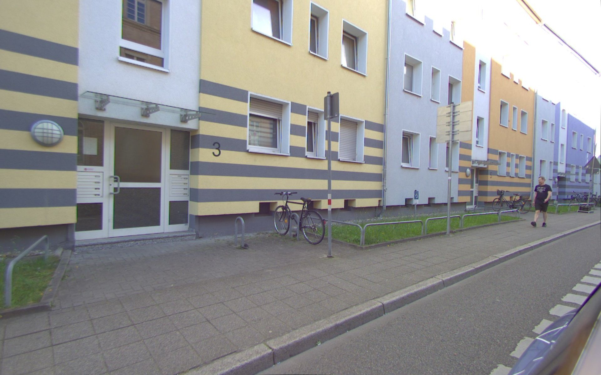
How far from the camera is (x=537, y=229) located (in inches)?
396

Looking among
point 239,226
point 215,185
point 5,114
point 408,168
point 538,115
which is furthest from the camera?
point 538,115

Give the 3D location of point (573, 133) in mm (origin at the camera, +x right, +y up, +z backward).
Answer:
(22620, 3987, -25367)

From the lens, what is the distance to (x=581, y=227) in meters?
11.0

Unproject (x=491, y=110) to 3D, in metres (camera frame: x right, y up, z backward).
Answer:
(10.36, 3.77, -16.49)

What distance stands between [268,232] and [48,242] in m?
4.14

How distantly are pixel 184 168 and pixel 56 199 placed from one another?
239 centimetres

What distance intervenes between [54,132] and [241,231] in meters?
3.99

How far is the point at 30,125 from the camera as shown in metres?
4.73

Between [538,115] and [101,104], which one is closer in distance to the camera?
[101,104]

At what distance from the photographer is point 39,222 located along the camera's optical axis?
4.82m

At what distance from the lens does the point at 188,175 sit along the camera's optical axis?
6.83 metres

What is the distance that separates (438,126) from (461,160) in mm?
6685

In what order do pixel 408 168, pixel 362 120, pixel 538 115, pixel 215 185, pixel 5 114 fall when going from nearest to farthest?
pixel 5 114 → pixel 215 185 → pixel 362 120 → pixel 408 168 → pixel 538 115

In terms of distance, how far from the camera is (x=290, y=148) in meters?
8.13

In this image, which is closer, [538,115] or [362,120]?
[362,120]

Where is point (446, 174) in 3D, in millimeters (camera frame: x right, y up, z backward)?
(6545, 407, -13597)

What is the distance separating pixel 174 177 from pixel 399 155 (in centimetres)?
807

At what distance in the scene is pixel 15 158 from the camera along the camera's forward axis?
4625 millimetres

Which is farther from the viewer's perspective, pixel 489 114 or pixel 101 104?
pixel 489 114

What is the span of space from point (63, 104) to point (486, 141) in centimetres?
1774

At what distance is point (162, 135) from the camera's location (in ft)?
21.1

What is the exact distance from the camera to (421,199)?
41.0 ft
